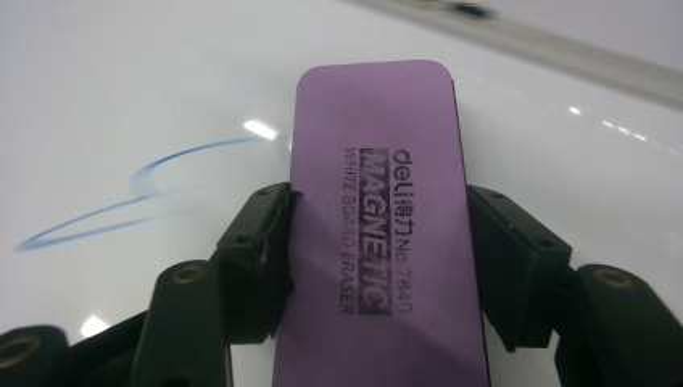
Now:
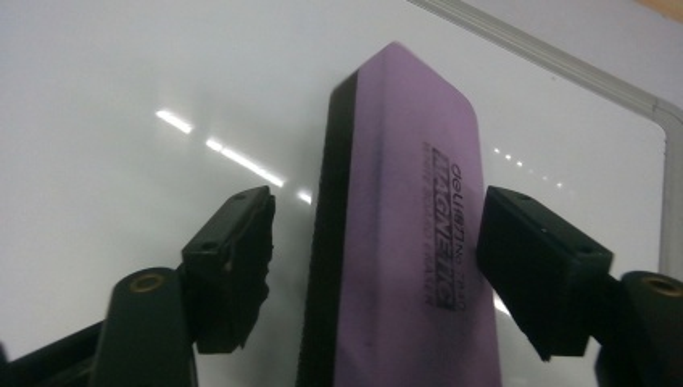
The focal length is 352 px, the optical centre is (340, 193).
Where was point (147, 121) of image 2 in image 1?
hidden
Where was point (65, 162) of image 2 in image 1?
hidden
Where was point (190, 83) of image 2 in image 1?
hidden
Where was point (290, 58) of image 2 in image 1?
hidden
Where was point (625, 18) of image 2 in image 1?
out of view
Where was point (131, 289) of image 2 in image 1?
on the gripper
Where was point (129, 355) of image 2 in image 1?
on the gripper
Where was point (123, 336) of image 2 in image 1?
on the gripper
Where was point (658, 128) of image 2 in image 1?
out of view
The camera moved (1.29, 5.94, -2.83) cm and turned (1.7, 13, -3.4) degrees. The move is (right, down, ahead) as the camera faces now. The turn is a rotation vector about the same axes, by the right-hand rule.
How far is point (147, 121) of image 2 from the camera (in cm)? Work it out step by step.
Same point in image 1: hidden, so can't triangulate
Estimated depth ~ 13.7 cm
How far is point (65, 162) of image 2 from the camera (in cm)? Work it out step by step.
Same point in image 1: hidden, so can't triangulate
Estimated depth ~ 12.5 cm
